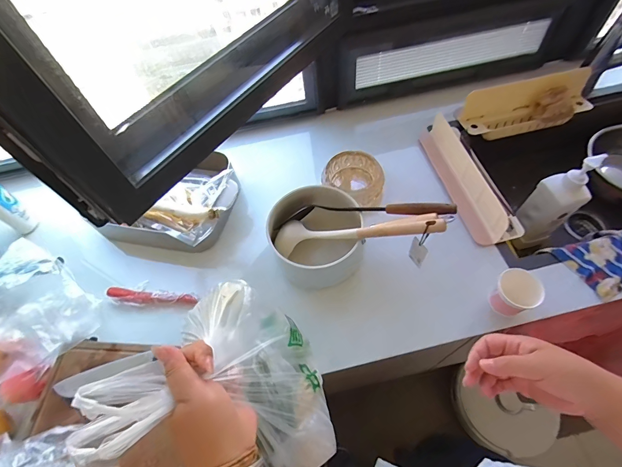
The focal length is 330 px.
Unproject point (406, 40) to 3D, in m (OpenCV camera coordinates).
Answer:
(0.342, -0.687, 1.152)

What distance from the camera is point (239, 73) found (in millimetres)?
779

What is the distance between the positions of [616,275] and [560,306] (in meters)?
0.125

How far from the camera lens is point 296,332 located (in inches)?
16.29

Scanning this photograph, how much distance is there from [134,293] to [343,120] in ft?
2.428

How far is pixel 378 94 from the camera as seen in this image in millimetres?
954

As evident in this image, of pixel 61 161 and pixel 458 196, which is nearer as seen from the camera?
pixel 61 161

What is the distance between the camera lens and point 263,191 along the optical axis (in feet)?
3.991

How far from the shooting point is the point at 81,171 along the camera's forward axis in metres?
0.396

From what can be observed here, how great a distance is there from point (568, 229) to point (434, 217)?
0.611 metres

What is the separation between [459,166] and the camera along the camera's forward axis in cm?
76.3

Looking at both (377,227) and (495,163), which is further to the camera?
(495,163)

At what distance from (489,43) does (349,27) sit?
0.438 m

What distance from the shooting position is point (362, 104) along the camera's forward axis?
0.961 m

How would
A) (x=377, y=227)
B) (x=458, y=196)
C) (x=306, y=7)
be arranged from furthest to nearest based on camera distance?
(x=458, y=196) → (x=306, y=7) → (x=377, y=227)

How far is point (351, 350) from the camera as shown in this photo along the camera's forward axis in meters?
0.639

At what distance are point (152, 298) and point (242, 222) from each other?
281 millimetres

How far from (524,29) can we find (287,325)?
993mm

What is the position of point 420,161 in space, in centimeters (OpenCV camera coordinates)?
(28.3, -18.7, 83.8)

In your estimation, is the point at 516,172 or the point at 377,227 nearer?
the point at 377,227

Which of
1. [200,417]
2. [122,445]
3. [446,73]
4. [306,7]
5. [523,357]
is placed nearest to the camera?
[122,445]

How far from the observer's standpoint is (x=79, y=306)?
63.4 cm

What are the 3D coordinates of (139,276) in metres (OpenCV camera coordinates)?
(-0.579, 0.146, 1.120)
